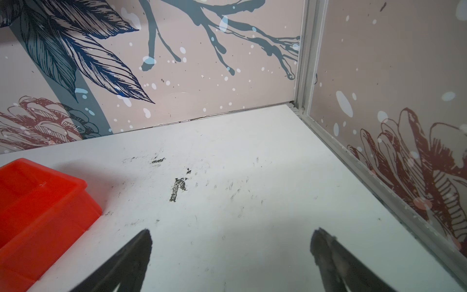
Would you need to slide right to line up with the shallow rectangular red-orange plastic bin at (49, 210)? Reply YES or NO.
NO
Along the gripper's pointing direction, would the shallow rectangular red-orange plastic bin lie beyond a 3cm advance? Reply YES or NO.
YES
